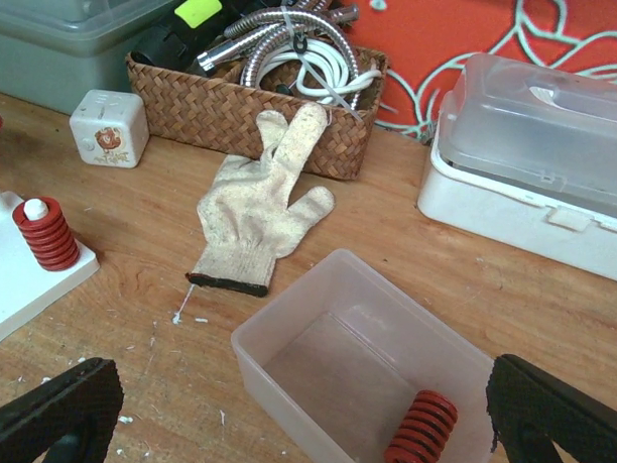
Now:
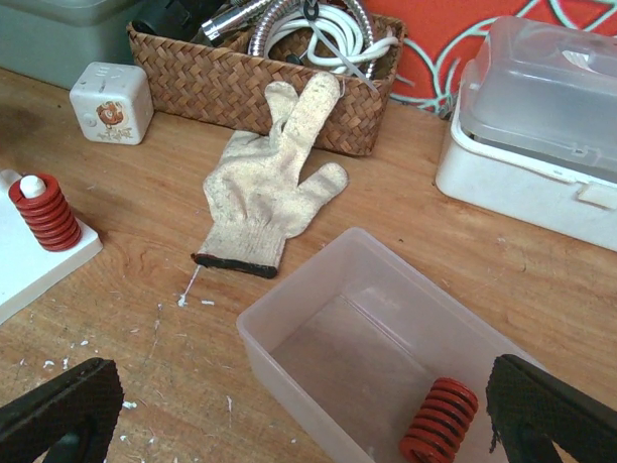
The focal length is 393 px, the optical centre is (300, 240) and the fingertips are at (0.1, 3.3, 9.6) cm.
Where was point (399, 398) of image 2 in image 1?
[383, 410]
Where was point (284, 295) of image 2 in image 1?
[275, 312]
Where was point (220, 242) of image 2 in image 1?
[213, 262]
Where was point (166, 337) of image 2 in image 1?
[161, 353]
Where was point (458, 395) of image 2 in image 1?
[438, 407]
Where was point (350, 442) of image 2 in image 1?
[339, 451]
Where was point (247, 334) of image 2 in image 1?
[241, 349]
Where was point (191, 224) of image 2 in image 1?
[185, 244]
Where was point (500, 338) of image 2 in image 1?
[478, 353]
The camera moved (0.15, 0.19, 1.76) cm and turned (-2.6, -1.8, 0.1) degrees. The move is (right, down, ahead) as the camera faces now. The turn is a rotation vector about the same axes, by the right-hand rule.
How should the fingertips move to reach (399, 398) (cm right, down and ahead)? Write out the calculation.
In image 1: (383, 410)
Lens distortion: small
Corrected for the turn = (383, 410) rotated by (2.6, 1.8, -0.1) degrees = (395, 390)
Shift in y = 390 − 398 = -8 px, too small to triangulate
Depth ≈ 26.6 cm
Right of the camera = (x − centre x) × depth / focal length = (399 − 300) × 26.6 / 393 = 6.7 cm
Down from the camera = (y − centre y) × depth / focal length = (398 − 240) × 26.6 / 393 = 10.7 cm
From the fingertips = (right, down, depth) − fingertips = (6.7, 10.7, 26.6) − (0.1, 3.3, 9.6) = (6.6, 7.4, 17.0) cm
Between the fingers? no
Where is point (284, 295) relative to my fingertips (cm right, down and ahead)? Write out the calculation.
In image 1: (275, 312)
Lens distortion: small
Corrected for the turn = (275, 312) rotated by (2.6, 1.8, -0.1) degrees = (288, 294)
Shift in x = 288 − 284 = 4 px, too small to triangulate
Depth ≈ 23.8 cm
Right of the camera = (x − centre x) × depth / focal length = (284 − 300) × 23.8 / 393 = -1.0 cm
Down from the camera = (y − centre y) × depth / focal length = (295 − 240) × 23.8 / 393 = 3.3 cm
From the fingertips = (right, down, depth) − fingertips = (-1.0, 3.3, 23.8) − (0.1, 3.3, 9.6) = (-1.1, 0.0, 14.2) cm
Between the fingers? no
